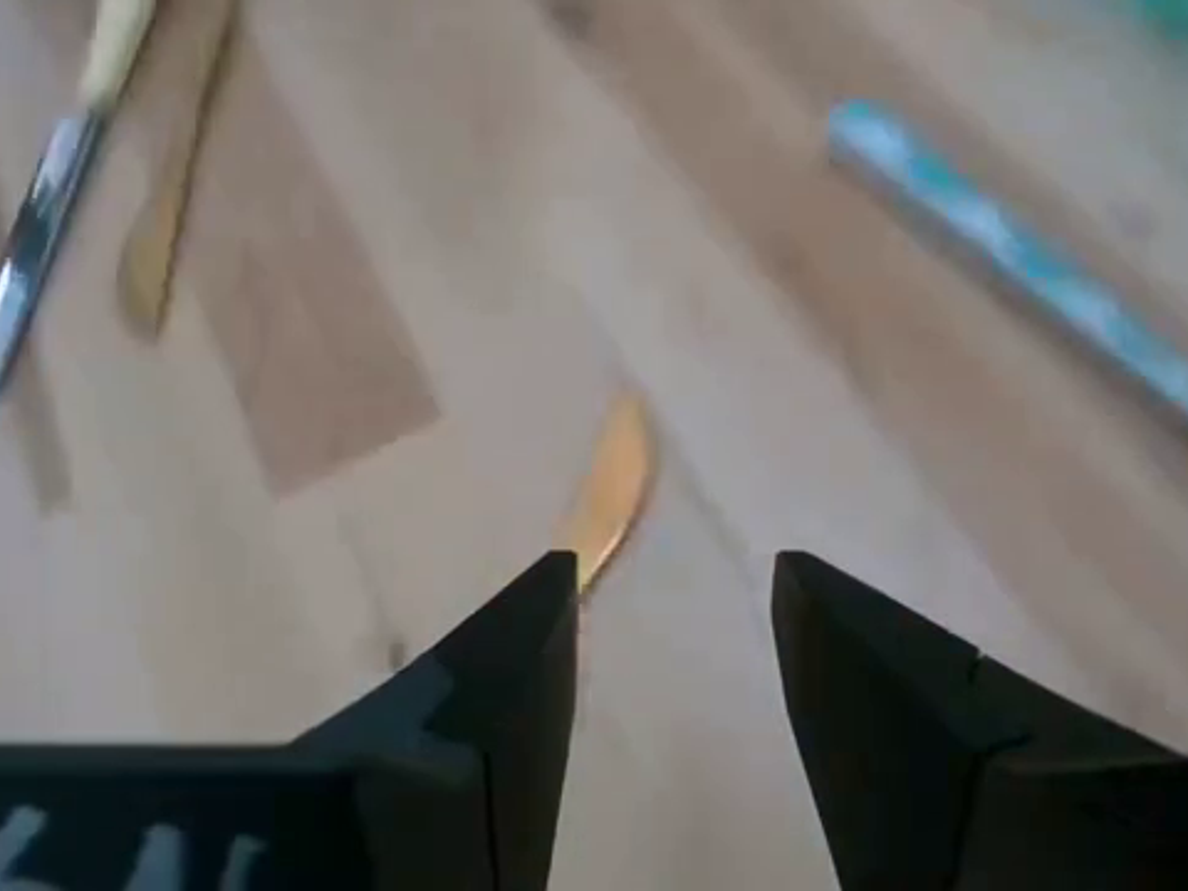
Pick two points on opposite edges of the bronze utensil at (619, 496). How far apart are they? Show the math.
Physical size ≈ 1.7 cm
Edge pixels: (583, 483), (645, 506)
Size in the image = √((645 − 583)² + (506 − 483)²) = 66 px
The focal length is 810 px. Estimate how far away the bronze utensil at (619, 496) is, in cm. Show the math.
Distance = focal length × physical size / size in the image = 810 × 1.7 / 66 = 20.9 cm
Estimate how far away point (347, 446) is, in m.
0.213
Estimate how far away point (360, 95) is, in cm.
27.4
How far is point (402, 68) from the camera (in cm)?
27.8
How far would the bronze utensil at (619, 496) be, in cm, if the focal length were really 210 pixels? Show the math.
Distance = focal length × physical size / size in the image = 210 × 1.7 / 66 = 5.4 cm
